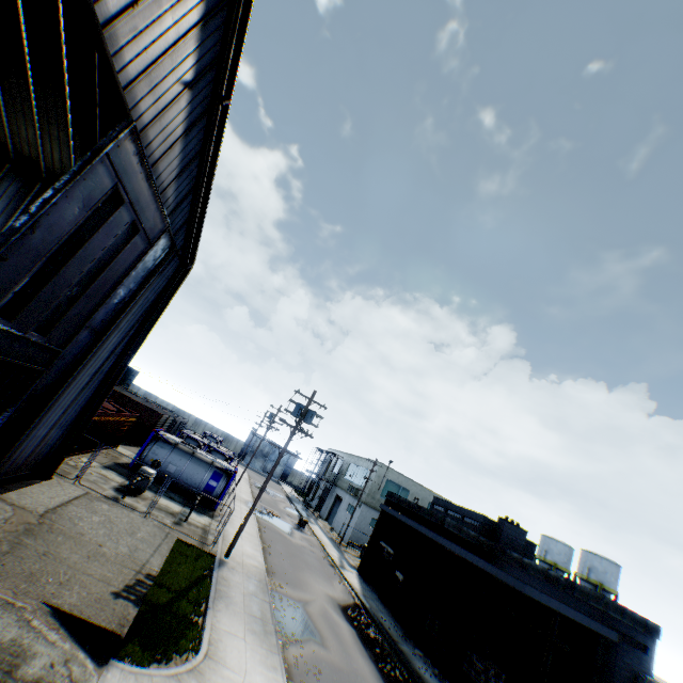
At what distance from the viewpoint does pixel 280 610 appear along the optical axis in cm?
1573

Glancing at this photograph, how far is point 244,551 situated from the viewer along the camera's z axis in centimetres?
2030

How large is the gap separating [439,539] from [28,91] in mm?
29111

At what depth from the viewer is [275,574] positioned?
1986 centimetres

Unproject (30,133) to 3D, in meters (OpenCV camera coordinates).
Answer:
(-12.77, -8.52, 14.02)

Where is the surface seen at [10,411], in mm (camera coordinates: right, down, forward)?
(-9620, 2029, 9914)

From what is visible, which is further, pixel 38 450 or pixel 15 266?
pixel 38 450

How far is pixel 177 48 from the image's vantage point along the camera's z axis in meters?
8.43

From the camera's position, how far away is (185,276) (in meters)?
16.1

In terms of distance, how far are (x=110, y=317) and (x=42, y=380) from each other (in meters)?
2.91

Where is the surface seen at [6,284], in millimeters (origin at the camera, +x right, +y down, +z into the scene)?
(-7275, -1241, 7426)

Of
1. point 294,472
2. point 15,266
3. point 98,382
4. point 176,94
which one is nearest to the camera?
point 15,266

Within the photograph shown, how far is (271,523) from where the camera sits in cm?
3166

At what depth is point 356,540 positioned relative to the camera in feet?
131

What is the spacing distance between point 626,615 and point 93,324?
1063 inches

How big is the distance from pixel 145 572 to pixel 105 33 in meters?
14.9

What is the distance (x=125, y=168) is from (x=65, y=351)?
20.8 ft

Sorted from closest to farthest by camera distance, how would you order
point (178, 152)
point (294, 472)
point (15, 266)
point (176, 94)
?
1. point (15, 266)
2. point (176, 94)
3. point (178, 152)
4. point (294, 472)

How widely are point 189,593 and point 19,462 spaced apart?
785 centimetres

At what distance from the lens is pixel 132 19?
6918 mm

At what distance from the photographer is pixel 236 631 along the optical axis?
476 inches

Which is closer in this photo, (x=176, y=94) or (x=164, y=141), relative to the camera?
(x=176, y=94)
